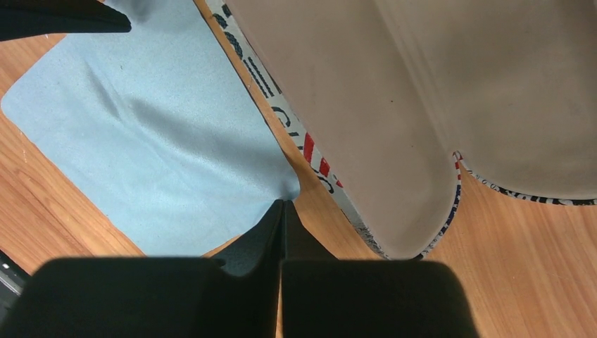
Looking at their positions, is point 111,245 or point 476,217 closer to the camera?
point 476,217

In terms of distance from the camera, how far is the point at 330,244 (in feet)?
0.588

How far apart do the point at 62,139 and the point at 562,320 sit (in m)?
0.312

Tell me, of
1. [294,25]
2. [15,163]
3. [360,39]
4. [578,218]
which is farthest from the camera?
[15,163]

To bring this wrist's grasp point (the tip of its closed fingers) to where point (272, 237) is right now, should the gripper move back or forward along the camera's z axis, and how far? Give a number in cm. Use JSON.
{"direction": "back", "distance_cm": 5.3}

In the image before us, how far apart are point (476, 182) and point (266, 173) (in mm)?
107

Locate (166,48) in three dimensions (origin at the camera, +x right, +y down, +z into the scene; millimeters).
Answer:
(-62, -57, 144)

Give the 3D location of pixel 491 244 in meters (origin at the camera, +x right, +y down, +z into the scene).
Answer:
(0.107, 0.042, 0.163)

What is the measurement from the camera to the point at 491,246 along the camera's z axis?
0.164 m

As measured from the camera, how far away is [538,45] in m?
0.121

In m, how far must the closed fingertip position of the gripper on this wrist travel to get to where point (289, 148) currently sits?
0.030

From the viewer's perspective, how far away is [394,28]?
0.126 meters

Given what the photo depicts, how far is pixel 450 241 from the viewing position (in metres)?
0.166

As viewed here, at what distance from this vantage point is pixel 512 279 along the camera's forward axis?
6.73 inches

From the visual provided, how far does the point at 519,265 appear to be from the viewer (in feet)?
0.546

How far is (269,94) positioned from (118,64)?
0.328 feet

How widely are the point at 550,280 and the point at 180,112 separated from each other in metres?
0.222

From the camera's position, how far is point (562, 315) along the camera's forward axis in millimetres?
176

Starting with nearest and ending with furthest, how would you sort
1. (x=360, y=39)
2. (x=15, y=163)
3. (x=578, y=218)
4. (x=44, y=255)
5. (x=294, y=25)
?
(x=294, y=25) → (x=360, y=39) → (x=578, y=218) → (x=15, y=163) → (x=44, y=255)

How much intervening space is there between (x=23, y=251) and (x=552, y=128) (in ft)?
1.104

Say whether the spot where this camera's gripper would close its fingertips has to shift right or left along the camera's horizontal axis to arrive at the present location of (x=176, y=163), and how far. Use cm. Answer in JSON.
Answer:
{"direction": "left", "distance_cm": 6.1}

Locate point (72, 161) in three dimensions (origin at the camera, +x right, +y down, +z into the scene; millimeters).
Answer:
(-134, -3, 180)

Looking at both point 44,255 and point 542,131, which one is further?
point 44,255

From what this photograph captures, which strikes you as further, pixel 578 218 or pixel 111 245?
pixel 111 245

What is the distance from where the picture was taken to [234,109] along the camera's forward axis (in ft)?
0.498

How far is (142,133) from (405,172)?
140mm

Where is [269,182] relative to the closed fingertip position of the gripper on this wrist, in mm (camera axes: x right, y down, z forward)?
(-8, -11, 16)
